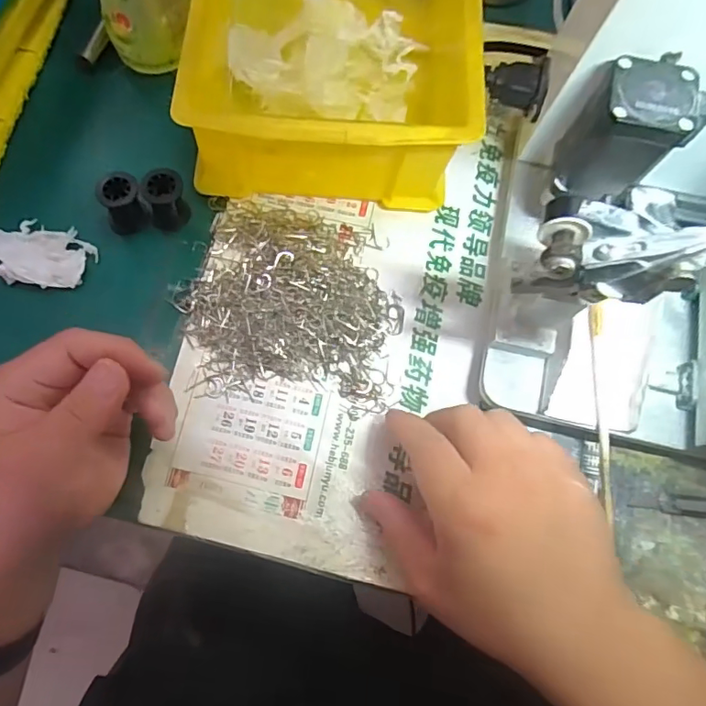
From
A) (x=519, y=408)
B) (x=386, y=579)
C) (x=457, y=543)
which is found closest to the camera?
(x=457, y=543)

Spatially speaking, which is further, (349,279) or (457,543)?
(349,279)

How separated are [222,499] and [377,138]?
224 mm

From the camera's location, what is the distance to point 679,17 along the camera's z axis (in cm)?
29.6

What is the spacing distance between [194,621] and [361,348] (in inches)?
11.35

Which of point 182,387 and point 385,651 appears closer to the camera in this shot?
point 182,387

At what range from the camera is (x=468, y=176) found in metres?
0.400

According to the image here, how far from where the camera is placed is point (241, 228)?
1.163 ft

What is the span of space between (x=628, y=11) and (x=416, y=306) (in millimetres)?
173

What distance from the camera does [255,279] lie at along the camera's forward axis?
33.8 centimetres

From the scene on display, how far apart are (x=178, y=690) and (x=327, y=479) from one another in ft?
0.834

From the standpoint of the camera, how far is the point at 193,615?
42.0 cm

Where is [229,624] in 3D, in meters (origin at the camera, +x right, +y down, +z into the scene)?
(-0.110, 0.239, 0.423)

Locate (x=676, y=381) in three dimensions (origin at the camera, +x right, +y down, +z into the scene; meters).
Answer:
(0.180, 0.019, 0.333)

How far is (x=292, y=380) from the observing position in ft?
1.071

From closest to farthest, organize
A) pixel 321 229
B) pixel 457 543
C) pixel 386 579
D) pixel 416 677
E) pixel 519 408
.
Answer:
pixel 457 543
pixel 386 579
pixel 519 408
pixel 321 229
pixel 416 677

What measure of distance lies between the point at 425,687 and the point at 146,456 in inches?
11.43

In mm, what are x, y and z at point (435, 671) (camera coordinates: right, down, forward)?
(62, 253, 405)

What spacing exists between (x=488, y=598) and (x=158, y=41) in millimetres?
408

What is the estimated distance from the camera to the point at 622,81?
0.297 metres

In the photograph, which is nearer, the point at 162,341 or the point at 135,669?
the point at 162,341

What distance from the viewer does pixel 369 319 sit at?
344 millimetres

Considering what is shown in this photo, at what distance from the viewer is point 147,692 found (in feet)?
1.264
